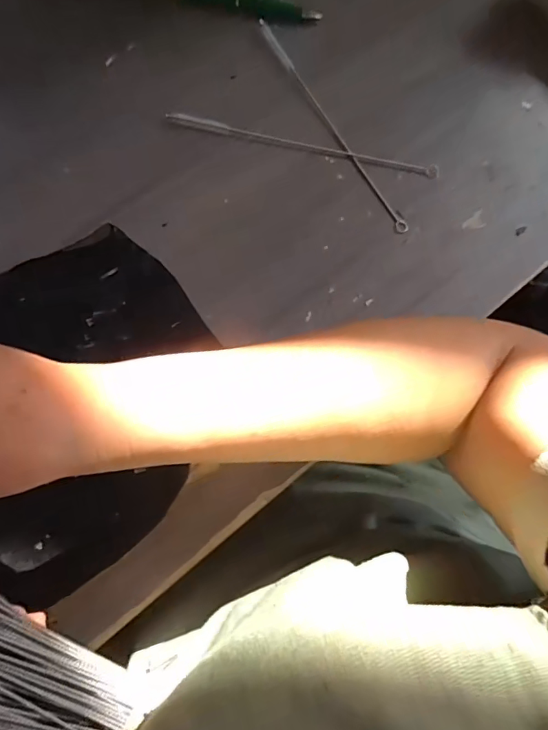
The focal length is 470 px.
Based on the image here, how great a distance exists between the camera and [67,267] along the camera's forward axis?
37.6 cm

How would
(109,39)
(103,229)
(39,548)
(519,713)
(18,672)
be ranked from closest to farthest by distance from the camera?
(519,713) < (18,672) < (39,548) < (103,229) < (109,39)

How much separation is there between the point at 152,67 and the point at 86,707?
0.48m

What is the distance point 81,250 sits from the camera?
0.38m

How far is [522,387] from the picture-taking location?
8.75 inches

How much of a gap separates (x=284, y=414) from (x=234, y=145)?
28.1 centimetres

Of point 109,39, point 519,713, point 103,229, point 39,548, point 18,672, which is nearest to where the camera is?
point 519,713

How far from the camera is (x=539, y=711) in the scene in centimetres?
13.1

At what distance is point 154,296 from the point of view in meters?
0.37

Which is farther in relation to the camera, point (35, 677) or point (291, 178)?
point (291, 178)

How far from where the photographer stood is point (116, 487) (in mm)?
335

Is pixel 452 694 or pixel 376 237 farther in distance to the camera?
pixel 376 237

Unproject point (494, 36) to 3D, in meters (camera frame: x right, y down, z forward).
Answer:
(0.197, -0.294, 0.422)

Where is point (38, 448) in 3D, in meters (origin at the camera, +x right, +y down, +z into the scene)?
(-0.093, 0.033, 0.187)

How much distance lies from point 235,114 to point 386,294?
0.21 meters

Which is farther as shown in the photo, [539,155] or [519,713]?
[539,155]

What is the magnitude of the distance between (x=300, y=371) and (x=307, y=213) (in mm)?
208

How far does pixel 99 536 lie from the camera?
33.1cm

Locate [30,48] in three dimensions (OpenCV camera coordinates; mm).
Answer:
(-219, -285, 424)

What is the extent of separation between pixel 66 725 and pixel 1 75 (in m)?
0.49

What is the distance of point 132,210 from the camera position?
0.39 meters

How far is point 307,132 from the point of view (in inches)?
16.05

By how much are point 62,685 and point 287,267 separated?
30.1cm
